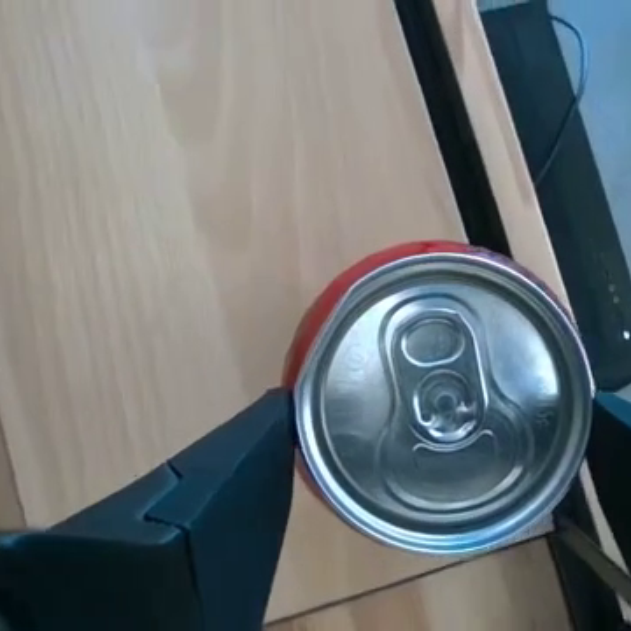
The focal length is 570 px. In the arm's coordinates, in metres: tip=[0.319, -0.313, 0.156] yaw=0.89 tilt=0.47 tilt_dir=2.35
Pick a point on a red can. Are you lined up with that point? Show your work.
Red can: pixel (440, 412)
Going straight down, the gripper lands at: (454, 413)
Offset right in the picture ≈ -0.004 m
Offset up in the picture ≈ 0.000 m
Picture right, in the arm's axes = (cos(yaw), sin(yaw)) = (cos(0.89), sin(0.89)) = (0.629, 0.777)
Picture up, in the arm's axes = (-sin(yaw), cos(yaw)) = (-0.777, 0.629)
Move = offset right × picture right + offset up × picture up = -0.004 × (0.629, 0.777) + 0.000 × (-0.777, 0.629) = (-0.003, -0.003) m
Goal = tip + move = (0.319, -0.313) + (-0.003, -0.003) = (0.316, -0.316) m
Length of the move = √((-0.003)² + (-0.003)²) = 0.004 m
Lined up (within 0.02 m)? 0.004 < 0.02, so yes
